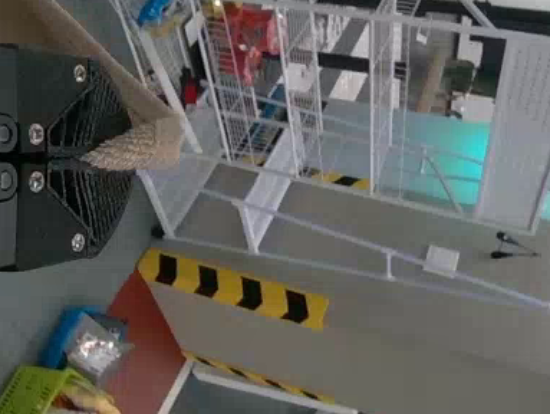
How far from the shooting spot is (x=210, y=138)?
2.459 meters

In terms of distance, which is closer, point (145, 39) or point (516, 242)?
point (145, 39)

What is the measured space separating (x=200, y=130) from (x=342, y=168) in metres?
0.672

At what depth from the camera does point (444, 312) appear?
204.8 cm

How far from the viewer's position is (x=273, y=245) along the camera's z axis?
2.362m

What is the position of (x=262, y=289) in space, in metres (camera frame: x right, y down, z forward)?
(-0.046, 0.314, 2.230)

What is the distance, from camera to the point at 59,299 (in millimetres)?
1990

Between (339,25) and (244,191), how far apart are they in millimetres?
2218

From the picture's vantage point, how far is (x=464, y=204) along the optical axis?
7.777 feet

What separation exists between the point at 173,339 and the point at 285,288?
88.3 cm

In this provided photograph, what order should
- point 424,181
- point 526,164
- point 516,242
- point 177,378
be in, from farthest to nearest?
point 177,378, point 424,181, point 516,242, point 526,164

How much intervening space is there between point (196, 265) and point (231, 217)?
246mm

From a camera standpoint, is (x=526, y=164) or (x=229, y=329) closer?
(x=526, y=164)

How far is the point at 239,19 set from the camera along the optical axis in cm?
165.9

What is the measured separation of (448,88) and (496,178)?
902.2cm

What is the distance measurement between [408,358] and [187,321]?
3.312 ft

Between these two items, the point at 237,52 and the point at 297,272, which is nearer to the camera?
the point at 237,52

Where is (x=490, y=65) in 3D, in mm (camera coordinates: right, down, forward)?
(806, -530, 2024)

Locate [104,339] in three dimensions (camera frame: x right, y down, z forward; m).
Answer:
(-0.584, 0.454, 2.051)

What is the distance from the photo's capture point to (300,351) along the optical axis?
2.390 metres

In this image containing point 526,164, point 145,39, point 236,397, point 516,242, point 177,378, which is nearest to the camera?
point 526,164

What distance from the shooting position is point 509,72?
134.8 centimetres

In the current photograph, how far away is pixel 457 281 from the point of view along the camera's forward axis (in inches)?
83.41
